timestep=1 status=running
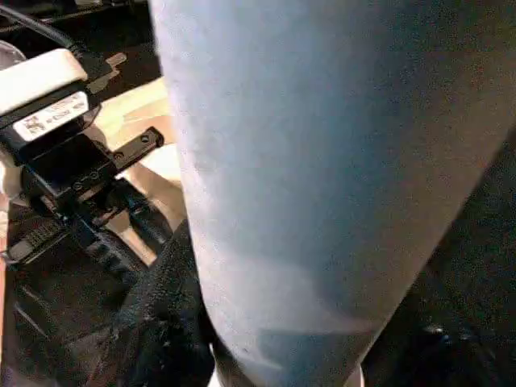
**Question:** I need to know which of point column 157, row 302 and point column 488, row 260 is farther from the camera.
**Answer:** point column 488, row 260

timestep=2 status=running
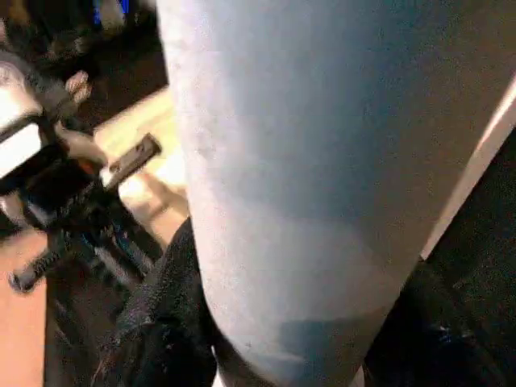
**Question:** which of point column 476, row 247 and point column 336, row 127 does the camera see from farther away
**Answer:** point column 476, row 247

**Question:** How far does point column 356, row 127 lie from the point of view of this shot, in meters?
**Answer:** 0.040

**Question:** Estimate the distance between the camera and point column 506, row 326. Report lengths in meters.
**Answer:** 0.171

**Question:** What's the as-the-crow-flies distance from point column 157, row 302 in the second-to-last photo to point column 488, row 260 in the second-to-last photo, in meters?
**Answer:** 0.264

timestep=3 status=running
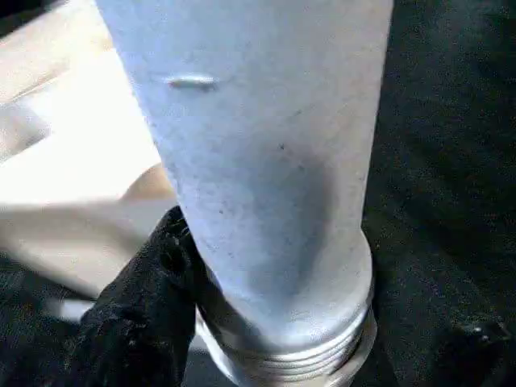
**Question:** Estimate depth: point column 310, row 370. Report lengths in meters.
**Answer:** 0.084

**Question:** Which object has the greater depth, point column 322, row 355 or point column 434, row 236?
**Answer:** point column 434, row 236

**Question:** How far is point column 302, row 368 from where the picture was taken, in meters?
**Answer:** 0.083

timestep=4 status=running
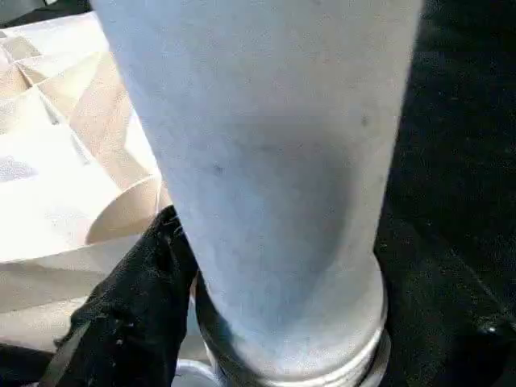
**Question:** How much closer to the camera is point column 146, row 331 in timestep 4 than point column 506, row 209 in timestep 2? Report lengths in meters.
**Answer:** 0.148

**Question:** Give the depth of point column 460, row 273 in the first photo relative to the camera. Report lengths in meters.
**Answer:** 0.237

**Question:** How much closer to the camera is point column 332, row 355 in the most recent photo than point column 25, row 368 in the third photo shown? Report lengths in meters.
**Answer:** 0.086

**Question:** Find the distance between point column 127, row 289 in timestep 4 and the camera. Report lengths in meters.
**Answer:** 0.069

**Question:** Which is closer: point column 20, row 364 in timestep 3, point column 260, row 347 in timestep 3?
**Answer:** point column 260, row 347 in timestep 3

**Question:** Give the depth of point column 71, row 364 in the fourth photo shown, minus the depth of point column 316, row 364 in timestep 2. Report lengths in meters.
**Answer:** -0.021

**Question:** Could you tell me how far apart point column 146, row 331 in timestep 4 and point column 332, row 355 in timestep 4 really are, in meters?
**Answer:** 0.044

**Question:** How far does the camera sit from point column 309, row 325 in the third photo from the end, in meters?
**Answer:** 0.066

